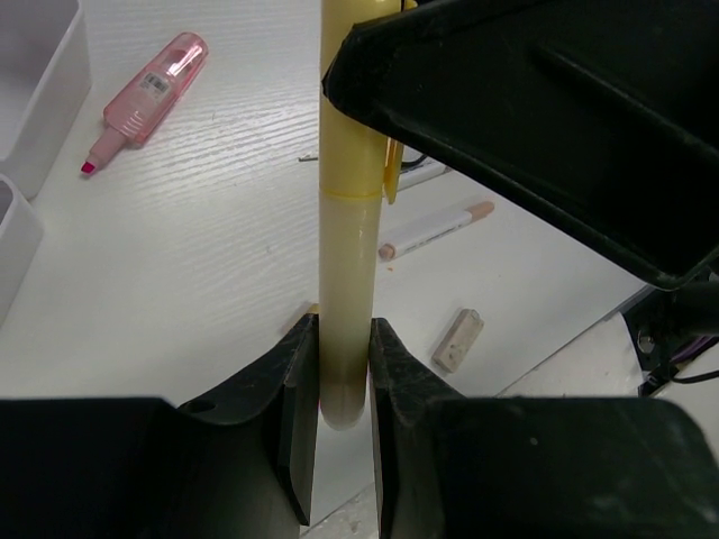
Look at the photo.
Question: Is the spot at (442, 209) more than 7 inches from where the picture was taken?
Answer: Yes

Question: What depth does the camera see the spot at (225, 168) at in inches?
Answer: 11.6

Question: camera to the spot at (275, 208) distance pls
Measure in inches.
Answer: 12.2

Question: What's the spatial distance between the spot at (275, 208) and the spot at (442, 209) in inches?
Answer: 5.8

Question: what is distance of the spot at (334, 115) to the camera
Measure in inches.
Answer: 3.3

Question: How much distance separates the camera from the spot at (81, 243) in inches?
Answer: 10.0

Question: What distance separates the spot at (38, 54) from the camera in inches?
Answer: 9.8

